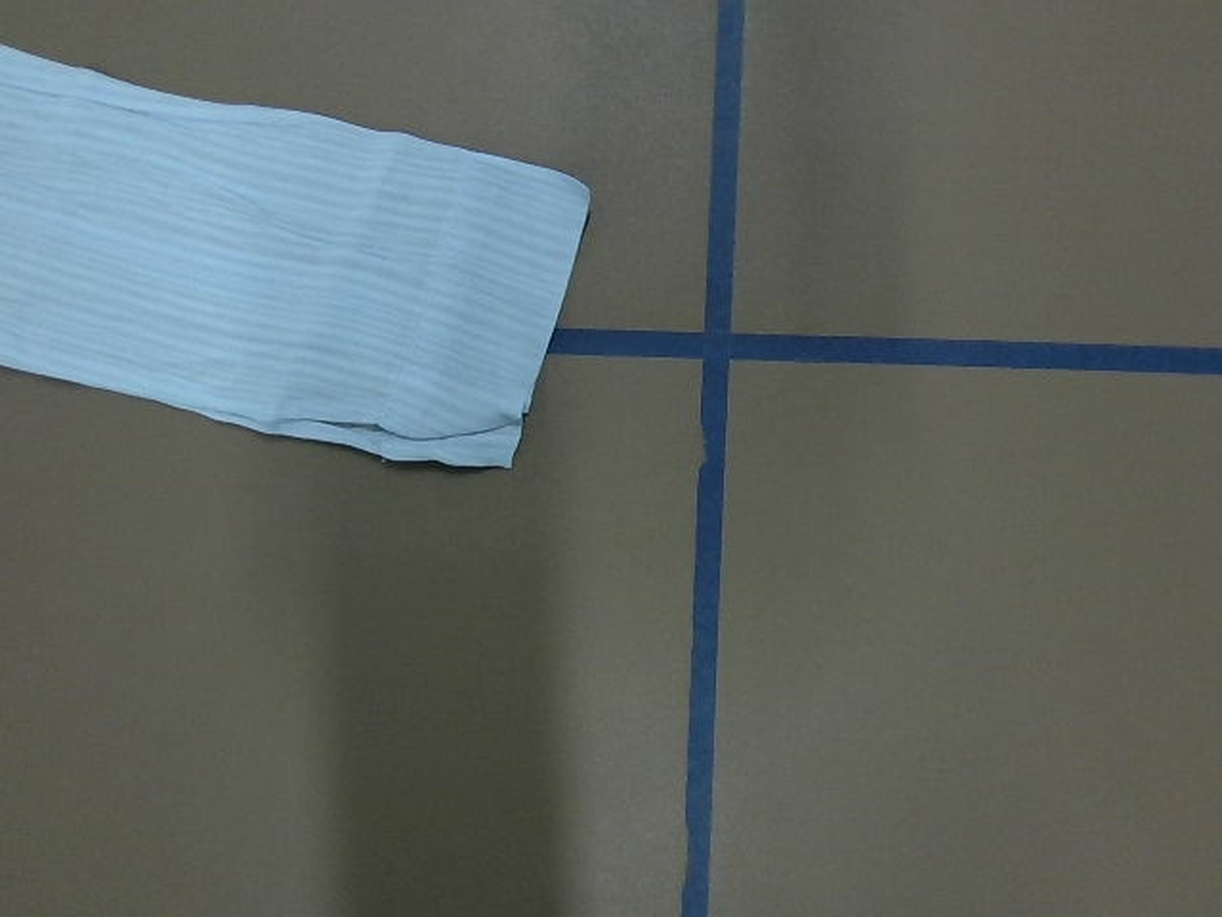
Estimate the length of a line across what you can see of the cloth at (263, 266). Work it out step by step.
Real size: about 12.1 cm
Edges: (230, 420), (297, 112)
Size in the image = sqrt((297 - 230)^2 + (420 - 112)^2) = 315 px
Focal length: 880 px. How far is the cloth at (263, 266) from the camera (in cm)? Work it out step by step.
Distance from the camera = focal length * real size / size in the image = 880 * 12.1 / 315 = 33.8 cm
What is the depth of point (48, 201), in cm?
34.1
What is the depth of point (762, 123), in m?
0.334
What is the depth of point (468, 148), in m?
0.338
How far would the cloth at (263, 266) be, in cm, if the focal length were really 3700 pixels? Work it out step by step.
Distance from the camera = focal length * real size / size in the image = 3700 * 12.1 / 315 = 142.1 cm
